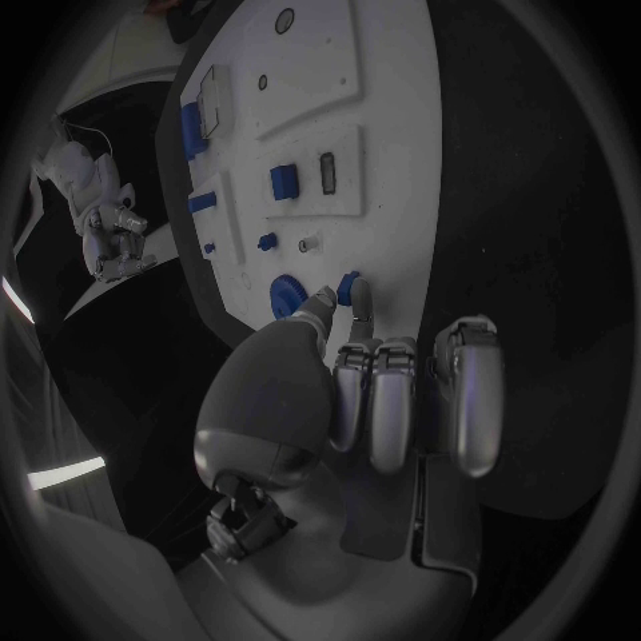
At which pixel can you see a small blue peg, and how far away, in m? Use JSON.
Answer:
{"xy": [346, 289], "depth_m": 0.136}

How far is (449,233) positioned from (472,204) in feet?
0.071

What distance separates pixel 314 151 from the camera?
0.112 m

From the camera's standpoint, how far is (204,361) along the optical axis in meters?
1.436

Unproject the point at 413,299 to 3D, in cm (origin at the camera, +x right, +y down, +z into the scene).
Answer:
(6.7, -1.3, 12.9)

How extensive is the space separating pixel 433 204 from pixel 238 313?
0.363 m

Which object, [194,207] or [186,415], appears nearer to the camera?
[194,207]

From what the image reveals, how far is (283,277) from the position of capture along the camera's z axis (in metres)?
0.203

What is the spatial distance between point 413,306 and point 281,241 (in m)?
0.142

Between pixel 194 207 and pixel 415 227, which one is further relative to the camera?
pixel 194 207

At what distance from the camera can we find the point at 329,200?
12.6cm

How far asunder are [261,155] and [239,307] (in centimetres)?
24.3

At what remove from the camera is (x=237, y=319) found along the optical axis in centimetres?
39.0

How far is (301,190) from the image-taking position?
0.135 metres

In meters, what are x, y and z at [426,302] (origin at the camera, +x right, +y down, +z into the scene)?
(0.080, -0.012, 0.129)

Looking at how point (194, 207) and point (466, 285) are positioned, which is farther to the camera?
point (194, 207)

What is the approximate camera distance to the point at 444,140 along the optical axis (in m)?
0.074

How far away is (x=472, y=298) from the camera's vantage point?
104mm
